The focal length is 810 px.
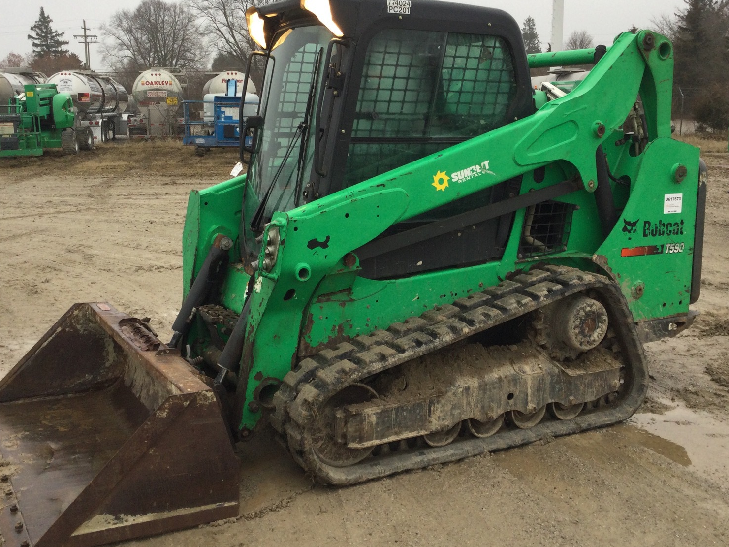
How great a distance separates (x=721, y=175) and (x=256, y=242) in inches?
558

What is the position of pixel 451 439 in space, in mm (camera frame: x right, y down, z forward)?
(448, 859, 4199)

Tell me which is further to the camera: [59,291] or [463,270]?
[59,291]

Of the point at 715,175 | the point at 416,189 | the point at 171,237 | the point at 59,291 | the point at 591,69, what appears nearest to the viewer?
the point at 416,189

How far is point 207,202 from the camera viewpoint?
4.77 m

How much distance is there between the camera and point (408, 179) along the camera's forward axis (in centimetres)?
390

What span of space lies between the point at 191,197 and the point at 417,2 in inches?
70.0

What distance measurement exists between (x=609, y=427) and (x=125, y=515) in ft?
9.03

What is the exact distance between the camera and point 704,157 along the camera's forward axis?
19.5 meters

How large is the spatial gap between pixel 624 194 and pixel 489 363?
1453 millimetres

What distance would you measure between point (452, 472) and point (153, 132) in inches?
1186

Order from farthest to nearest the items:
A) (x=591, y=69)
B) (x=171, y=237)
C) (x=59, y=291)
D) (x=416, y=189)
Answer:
(x=171, y=237) → (x=59, y=291) → (x=591, y=69) → (x=416, y=189)

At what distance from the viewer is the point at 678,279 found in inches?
200

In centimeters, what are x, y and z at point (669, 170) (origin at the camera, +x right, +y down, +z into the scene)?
(185, -63, 487)

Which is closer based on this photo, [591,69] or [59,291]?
[591,69]

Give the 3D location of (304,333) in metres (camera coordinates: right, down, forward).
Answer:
(-0.29, 0.29, 3.93)

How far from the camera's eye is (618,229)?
4759 mm

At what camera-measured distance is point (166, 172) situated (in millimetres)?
18447

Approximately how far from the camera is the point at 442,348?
4.29 m

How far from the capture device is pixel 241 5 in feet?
183

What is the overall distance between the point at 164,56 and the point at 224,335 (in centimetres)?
6249

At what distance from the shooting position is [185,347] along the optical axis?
481 centimetres

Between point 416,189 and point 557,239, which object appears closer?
point 416,189
